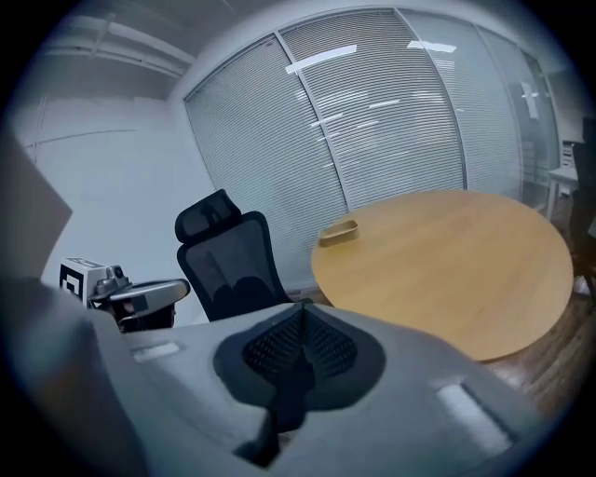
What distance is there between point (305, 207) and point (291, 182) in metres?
0.257

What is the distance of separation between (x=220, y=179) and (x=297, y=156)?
2.674ft

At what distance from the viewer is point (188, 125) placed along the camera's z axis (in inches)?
41.12

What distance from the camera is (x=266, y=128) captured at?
1.012m

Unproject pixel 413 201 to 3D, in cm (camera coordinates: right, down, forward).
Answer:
(74.7, -23.0, 76.0)

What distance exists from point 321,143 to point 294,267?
48.64 inches

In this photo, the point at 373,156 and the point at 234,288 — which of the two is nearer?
the point at 234,288

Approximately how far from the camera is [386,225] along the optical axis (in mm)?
593

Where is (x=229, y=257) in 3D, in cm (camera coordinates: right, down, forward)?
(-35.8, 10.8, 67.9)

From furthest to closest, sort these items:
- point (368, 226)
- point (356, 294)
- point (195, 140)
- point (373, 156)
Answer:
1. point (195, 140)
2. point (373, 156)
3. point (368, 226)
4. point (356, 294)

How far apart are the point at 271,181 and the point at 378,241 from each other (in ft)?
3.375

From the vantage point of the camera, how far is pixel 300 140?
40.04 inches

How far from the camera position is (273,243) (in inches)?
56.95

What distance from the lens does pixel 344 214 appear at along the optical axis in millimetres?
1207

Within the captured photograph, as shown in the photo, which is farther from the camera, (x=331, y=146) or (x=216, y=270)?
(x=331, y=146)

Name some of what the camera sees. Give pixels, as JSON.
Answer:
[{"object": "container", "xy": [337, 232]}]

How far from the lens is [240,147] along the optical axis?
1.111 m

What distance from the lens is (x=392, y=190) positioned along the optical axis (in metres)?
1.032
